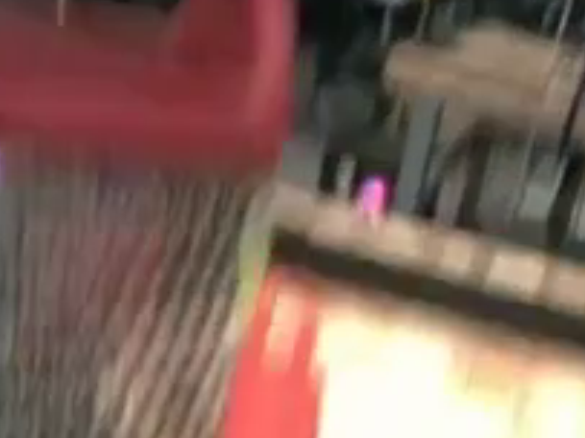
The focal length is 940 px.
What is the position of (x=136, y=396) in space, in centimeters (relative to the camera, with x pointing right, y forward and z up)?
(-4.0, 25.4, -4.7)

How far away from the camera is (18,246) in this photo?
22.9cm

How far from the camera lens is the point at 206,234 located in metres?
0.25

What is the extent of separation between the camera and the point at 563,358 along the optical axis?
2.071ft

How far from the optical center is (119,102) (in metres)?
0.22

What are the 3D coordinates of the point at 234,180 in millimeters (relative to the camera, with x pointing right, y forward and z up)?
(-13, 249, 9)

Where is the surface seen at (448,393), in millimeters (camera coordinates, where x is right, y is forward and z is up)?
(95, 558, -106)

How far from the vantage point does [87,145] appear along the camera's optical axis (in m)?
0.22

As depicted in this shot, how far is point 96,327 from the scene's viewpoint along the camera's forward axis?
0.799 feet

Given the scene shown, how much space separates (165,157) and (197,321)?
4.7 cm

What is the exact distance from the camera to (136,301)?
0.25 meters

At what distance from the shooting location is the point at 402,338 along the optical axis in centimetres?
62.3

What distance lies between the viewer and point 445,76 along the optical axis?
194.2 cm
